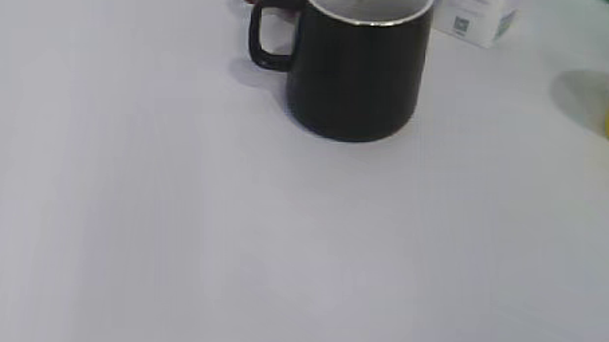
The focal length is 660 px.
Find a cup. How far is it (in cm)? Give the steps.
Pixel: (354, 66)
Edge pixels: (250, 31), (425, 60)
Size in the image = sqrt((425 - 250)**2 + (60 - 31)**2) = 177 px
Actual size ~ 11.6 cm
Depth = focal length * actual size / size in the image = 660 * 11.6 / 177 = 43.3 cm
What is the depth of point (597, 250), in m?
0.379
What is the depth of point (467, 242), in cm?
38.1
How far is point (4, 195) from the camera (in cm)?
40.1
